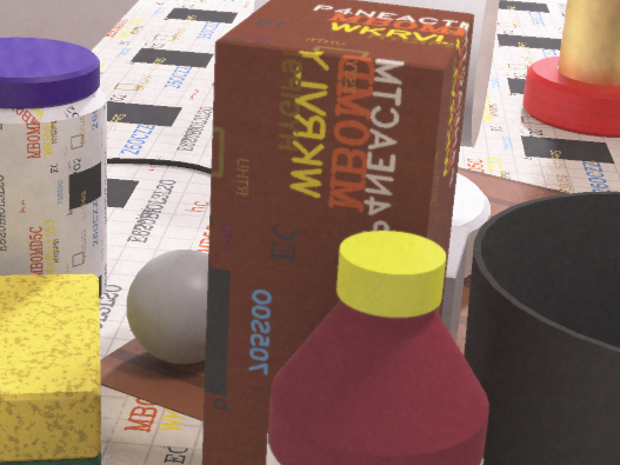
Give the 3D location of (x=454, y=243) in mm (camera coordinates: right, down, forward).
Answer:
(69, 5, 604)

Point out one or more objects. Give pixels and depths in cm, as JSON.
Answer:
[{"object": "sponge", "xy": [7, 378], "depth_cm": 50.7}, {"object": "bottle", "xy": [375, 425], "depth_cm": 34.6}, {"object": "jar", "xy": [20, 159], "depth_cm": 58.7}]

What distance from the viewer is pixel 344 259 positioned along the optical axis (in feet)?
1.15

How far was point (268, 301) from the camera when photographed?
413 mm

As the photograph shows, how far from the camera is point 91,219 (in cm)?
62.2

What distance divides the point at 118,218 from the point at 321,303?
1.215ft

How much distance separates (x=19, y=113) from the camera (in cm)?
58.2

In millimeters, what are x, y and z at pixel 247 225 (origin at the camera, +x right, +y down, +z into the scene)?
(-20, -2, 405)

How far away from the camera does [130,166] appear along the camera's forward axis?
84.1 cm

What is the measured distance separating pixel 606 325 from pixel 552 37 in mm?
702

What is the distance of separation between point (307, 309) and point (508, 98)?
0.67 meters

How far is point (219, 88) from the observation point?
0.39 m

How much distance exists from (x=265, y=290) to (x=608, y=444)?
0.446 feet

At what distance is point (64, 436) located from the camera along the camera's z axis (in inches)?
19.88

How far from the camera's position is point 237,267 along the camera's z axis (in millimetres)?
411
